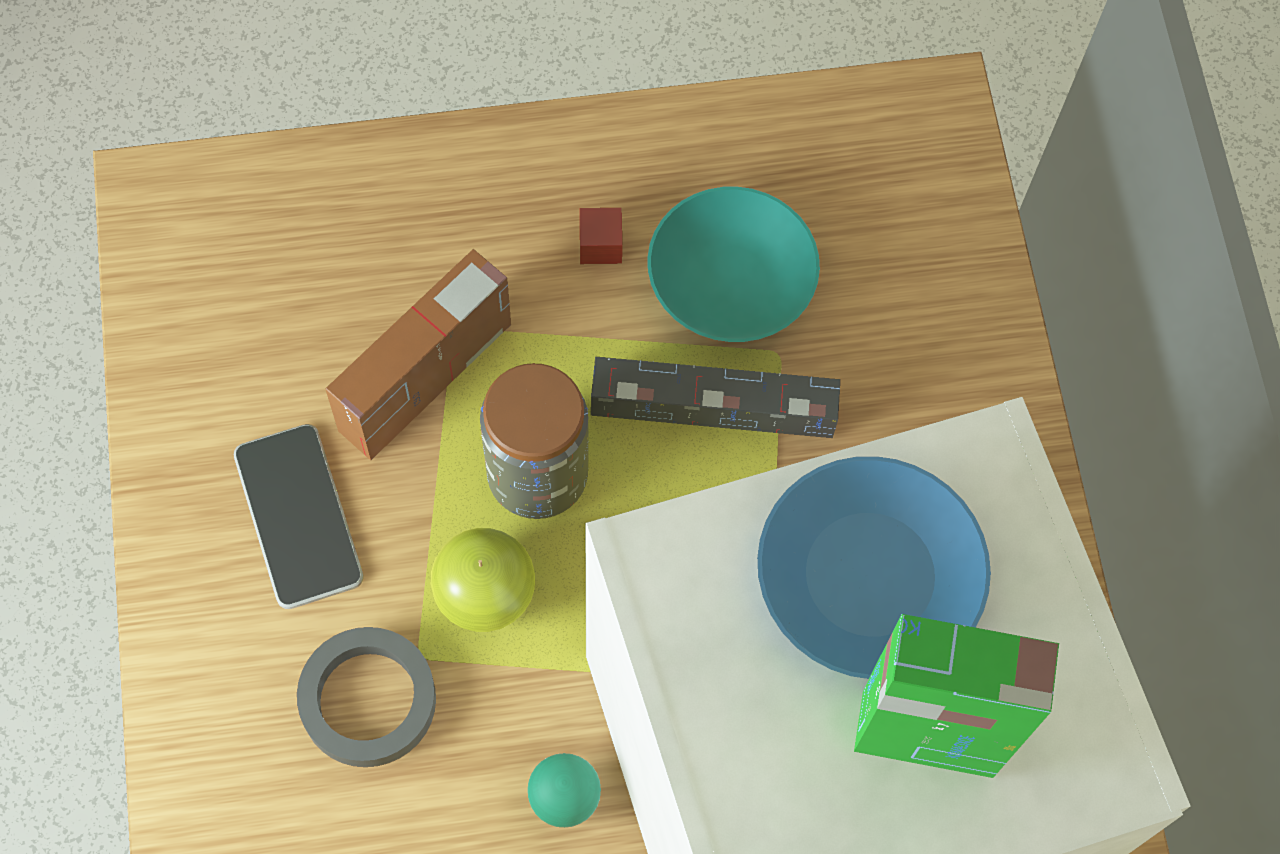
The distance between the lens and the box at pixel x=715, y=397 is 5.6ft.
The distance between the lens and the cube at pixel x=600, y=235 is 5.8ft.
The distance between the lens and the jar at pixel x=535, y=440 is 5.2ft.
